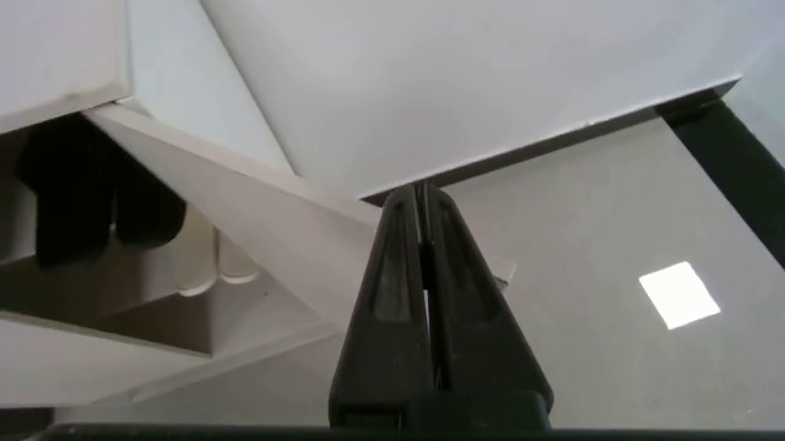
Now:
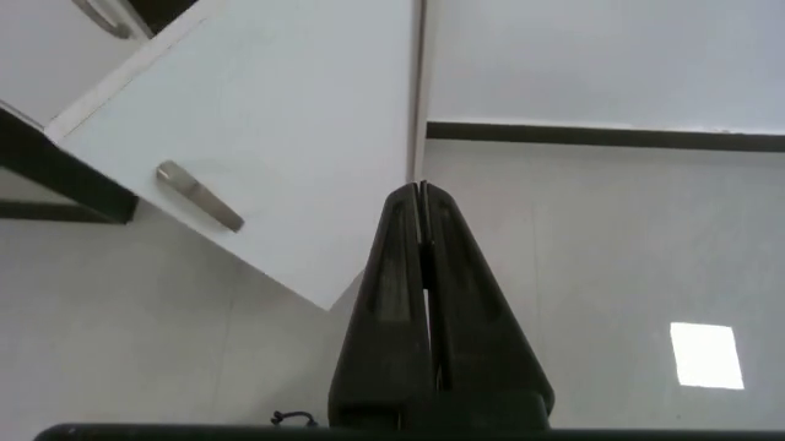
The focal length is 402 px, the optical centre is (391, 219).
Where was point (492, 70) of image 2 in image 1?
[360, 150]
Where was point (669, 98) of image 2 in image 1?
[526, 117]
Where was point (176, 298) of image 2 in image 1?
out of view
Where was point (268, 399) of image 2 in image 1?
out of view
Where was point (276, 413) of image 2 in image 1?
out of view
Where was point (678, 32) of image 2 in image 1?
[502, 69]
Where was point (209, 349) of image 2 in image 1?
out of view
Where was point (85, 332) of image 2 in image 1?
out of view
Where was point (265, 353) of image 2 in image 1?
out of view
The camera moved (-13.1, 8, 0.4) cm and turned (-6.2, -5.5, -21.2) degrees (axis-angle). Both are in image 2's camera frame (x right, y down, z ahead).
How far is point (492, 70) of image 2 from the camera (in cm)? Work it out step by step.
Match in image 1: (360, 150)
Lens distortion: small
Corrected for the turn = (360, 150) rotated by (6.2, 5.5, 21.2) degrees = (433, 105)
Parallax in x = 433 - 492 = -59 px
Pixels from centre = 433 - 391 = 42 px
Depth = (focal length × move right - pixels from centre × move ahead) / parallax = (402 × (-13.1) - 42 × 0.4) / (-59) = (-5266.2 - 16.8) / (-59) = -5283 / (-59) = 89.5 cm
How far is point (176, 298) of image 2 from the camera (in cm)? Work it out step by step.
Match in image 1: out of view, so can't triangulate
Depth ≈ 93.1 cm
